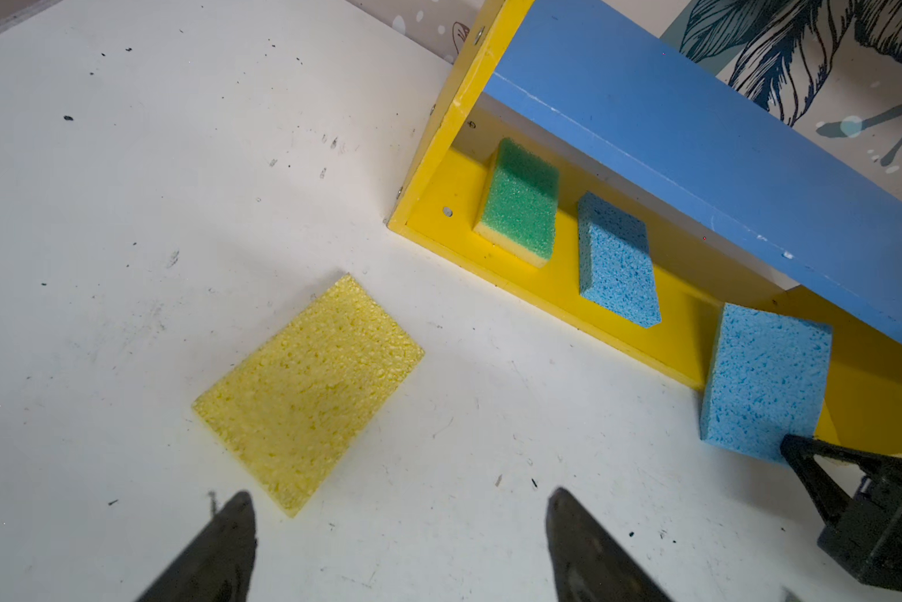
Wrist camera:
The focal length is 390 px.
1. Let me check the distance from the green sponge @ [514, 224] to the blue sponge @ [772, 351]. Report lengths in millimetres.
Roughly 258 mm
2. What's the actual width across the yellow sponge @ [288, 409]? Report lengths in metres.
Roughly 0.072 m
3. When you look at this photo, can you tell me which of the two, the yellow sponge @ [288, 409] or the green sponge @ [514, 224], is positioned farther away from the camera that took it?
The green sponge
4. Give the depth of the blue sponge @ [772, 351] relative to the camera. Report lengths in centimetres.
Roughly 34.7 cm
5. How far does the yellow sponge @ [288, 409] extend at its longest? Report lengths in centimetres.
Roughly 11.8 cm
